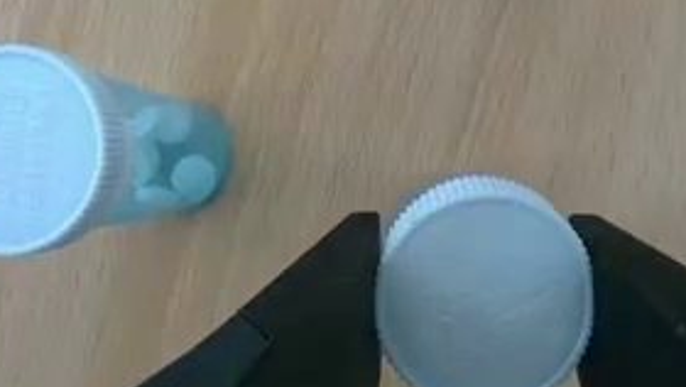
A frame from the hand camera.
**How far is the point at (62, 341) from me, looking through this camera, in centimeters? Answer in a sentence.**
The distance from the camera to the point at (62, 341) is 15.0 centimeters.

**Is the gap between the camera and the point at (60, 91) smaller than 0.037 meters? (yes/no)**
no

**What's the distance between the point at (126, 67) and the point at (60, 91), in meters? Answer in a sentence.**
The point at (126, 67) and the point at (60, 91) sit about 0.058 meters from each other.

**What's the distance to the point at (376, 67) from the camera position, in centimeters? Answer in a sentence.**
The range from the camera to the point at (376, 67) is 14.1 centimeters.

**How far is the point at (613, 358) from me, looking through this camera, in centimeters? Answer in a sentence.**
The camera is separated from the point at (613, 358) by 8.6 centimeters.

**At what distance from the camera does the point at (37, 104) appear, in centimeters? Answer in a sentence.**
From where the picture was taken, the point at (37, 104) is about 9.1 centimeters away.

